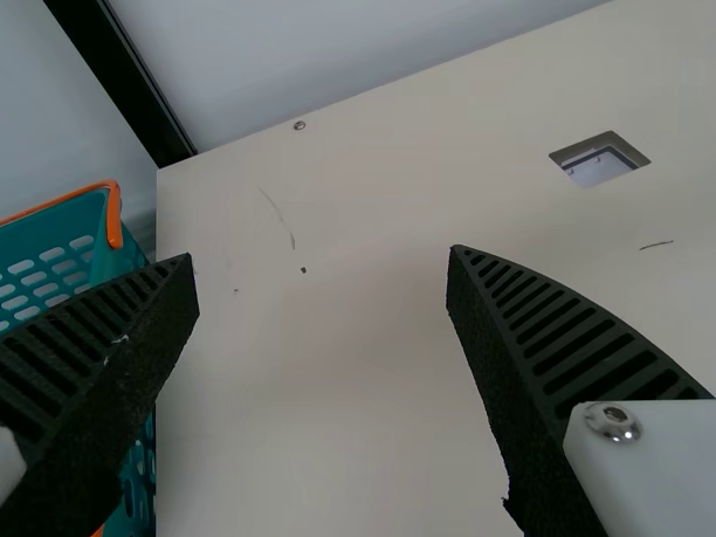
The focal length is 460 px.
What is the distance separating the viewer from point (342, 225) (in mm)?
395

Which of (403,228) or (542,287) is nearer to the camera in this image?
(542,287)

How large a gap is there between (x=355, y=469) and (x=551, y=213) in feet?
0.779

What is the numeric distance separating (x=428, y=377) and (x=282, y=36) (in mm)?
395

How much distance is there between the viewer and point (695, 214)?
1.067 ft

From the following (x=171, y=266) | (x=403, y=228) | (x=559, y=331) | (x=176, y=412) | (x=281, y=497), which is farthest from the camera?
(x=403, y=228)

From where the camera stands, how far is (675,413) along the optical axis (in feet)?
0.226

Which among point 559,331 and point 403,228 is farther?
point 403,228

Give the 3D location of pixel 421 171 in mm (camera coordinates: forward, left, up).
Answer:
(414, -58, 88)

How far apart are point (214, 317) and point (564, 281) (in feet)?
0.866

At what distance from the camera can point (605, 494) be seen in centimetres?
6.2

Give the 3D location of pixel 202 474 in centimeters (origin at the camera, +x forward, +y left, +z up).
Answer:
(29.1, 9.9, -13.1)

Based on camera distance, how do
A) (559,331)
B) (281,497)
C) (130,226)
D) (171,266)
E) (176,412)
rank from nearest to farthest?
1. (559,331)
2. (171,266)
3. (281,497)
4. (176,412)
5. (130,226)

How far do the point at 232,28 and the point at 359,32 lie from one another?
0.460 feet

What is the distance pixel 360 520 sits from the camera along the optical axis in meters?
0.256

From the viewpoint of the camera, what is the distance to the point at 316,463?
28.0cm

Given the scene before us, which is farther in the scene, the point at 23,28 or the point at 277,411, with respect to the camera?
the point at 23,28

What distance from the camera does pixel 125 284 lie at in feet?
0.361

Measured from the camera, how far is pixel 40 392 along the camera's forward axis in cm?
8.0

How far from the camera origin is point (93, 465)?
8.4 centimetres

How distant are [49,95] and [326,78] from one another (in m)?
0.294

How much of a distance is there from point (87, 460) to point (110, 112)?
0.505m

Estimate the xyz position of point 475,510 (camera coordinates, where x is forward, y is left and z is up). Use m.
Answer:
(0.247, -0.063, -0.130)
